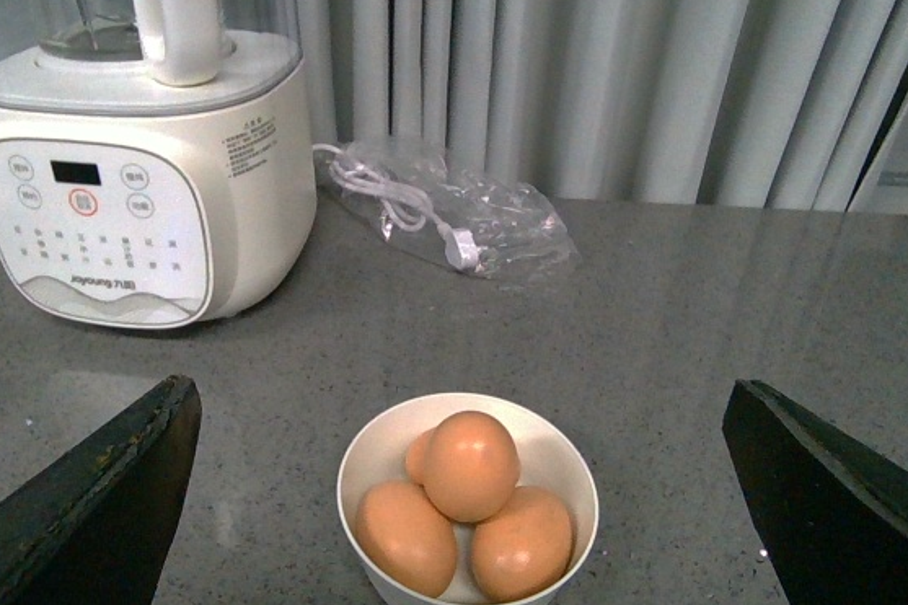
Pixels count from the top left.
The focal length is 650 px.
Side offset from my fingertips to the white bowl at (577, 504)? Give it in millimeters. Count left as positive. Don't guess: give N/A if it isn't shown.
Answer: -75
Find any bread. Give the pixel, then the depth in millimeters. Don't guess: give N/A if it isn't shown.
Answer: N/A
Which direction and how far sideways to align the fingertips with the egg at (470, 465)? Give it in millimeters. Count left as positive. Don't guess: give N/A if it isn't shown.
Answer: -22
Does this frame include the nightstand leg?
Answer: no
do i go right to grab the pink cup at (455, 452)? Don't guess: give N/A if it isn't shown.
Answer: N/A
